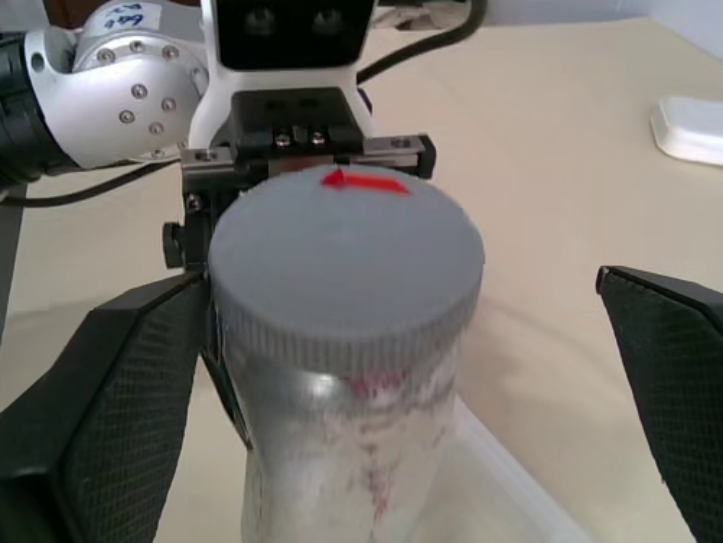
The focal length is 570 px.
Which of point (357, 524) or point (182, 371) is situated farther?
point (357, 524)

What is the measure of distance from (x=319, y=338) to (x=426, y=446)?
3.8cm

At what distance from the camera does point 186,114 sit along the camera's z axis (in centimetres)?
22.8

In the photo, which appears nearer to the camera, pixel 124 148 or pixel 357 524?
pixel 357 524

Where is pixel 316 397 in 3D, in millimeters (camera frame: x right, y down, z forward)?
(-7, 20, 91)

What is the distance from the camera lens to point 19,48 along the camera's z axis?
0.220m

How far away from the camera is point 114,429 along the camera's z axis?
0.215ft

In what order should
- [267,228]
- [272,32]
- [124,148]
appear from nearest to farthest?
[267,228]
[272,32]
[124,148]

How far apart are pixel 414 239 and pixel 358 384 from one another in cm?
2.7

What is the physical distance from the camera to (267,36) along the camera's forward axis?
14.7 cm

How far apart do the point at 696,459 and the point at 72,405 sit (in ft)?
0.252

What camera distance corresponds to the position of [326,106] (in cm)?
16.9

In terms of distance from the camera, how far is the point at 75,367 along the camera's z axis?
66 mm

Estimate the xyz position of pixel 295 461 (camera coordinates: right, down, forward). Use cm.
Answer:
(-1.2, 3.4, 10.3)

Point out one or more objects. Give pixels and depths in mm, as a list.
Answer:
- lid [342,249]: 96 mm

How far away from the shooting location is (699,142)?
533 millimetres

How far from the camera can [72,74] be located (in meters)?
0.216

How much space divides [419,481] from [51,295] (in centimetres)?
31.6
